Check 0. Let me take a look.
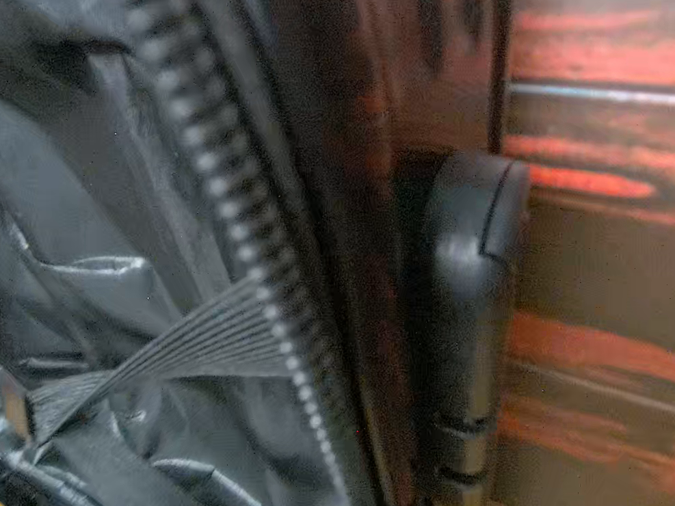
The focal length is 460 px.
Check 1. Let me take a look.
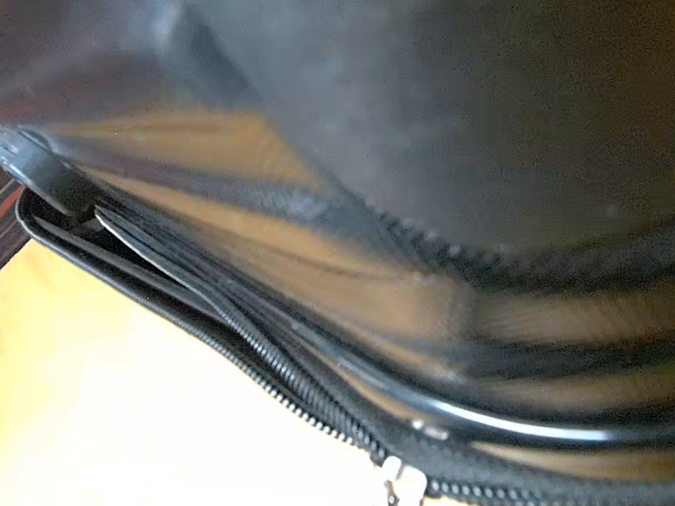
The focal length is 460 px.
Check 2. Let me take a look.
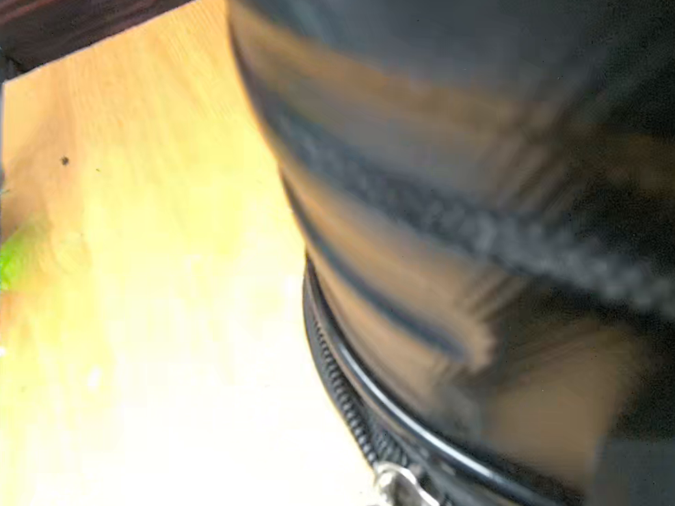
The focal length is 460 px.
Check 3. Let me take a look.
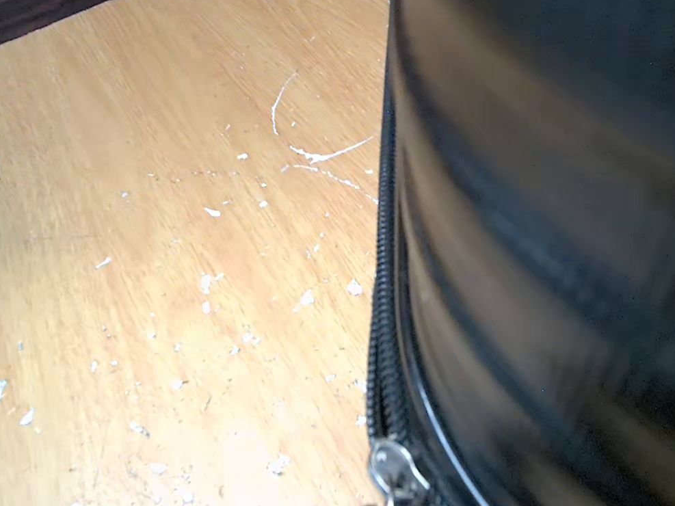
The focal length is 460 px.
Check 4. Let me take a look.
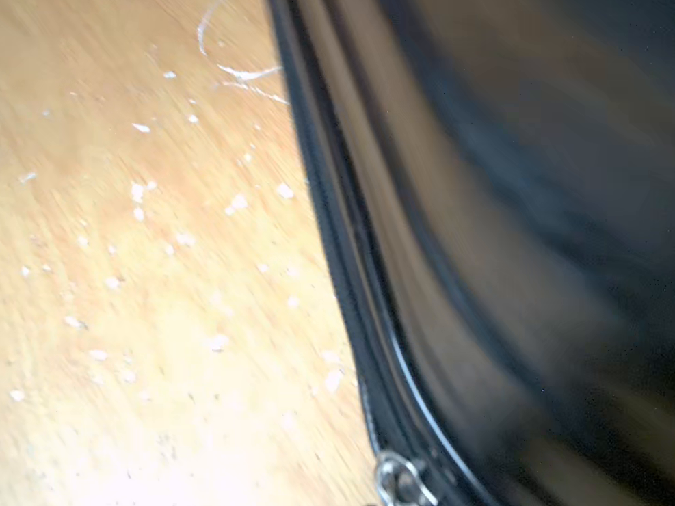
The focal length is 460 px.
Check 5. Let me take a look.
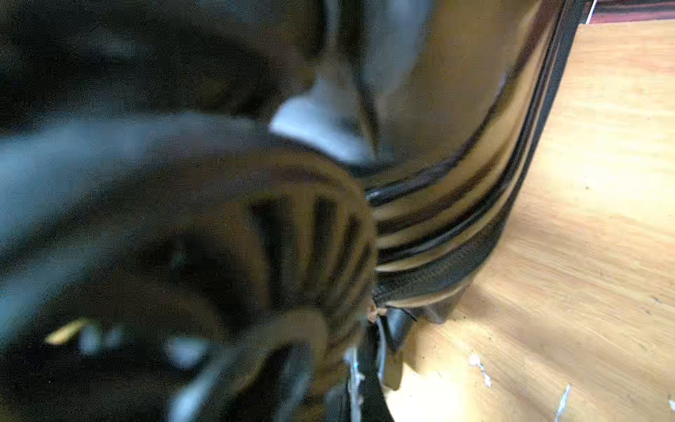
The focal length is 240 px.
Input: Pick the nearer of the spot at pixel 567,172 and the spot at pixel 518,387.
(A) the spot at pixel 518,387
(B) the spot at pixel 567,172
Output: A
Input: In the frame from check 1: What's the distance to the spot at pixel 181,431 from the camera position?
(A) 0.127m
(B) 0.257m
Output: B
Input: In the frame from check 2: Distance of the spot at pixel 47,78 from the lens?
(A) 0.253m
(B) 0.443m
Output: B
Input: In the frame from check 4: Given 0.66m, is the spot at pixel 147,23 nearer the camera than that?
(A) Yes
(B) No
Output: A
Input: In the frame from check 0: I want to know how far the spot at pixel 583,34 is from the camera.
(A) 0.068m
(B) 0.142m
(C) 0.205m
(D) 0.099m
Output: B
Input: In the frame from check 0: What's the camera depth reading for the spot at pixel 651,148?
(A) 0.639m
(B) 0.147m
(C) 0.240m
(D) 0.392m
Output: B
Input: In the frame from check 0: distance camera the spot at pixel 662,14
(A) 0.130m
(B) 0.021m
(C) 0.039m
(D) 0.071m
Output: A
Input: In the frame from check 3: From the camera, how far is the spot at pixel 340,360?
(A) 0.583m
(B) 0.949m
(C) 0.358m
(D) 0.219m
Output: D
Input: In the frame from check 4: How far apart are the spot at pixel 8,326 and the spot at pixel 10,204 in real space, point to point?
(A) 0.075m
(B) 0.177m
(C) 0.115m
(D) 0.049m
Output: A
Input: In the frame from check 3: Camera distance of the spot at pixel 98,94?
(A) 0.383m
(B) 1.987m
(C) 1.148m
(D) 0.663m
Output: A
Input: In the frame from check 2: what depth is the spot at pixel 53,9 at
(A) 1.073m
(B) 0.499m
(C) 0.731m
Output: B
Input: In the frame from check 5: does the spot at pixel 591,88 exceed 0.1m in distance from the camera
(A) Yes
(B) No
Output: A
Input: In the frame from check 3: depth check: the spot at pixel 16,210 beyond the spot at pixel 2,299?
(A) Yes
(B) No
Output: A
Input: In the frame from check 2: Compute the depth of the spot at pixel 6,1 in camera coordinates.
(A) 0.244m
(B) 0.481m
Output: B
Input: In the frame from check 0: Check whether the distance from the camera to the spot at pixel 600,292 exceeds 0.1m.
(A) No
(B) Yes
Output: B
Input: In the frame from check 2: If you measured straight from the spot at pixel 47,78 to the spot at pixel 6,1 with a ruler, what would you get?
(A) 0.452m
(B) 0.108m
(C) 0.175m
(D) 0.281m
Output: B
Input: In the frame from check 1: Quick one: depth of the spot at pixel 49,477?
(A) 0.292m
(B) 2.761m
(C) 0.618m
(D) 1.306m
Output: A
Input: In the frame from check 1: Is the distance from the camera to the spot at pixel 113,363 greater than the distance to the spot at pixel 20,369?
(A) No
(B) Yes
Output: A
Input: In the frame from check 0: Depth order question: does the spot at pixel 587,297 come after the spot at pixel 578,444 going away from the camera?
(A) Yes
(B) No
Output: B
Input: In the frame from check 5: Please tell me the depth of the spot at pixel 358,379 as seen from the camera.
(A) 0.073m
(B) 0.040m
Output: A
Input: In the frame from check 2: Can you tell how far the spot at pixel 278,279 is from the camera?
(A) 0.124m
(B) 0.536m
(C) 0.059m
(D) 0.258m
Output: D
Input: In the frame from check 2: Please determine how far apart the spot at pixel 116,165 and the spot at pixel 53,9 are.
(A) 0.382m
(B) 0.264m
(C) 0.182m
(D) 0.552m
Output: B
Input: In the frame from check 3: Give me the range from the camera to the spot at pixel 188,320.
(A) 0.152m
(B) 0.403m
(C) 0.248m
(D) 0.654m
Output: C
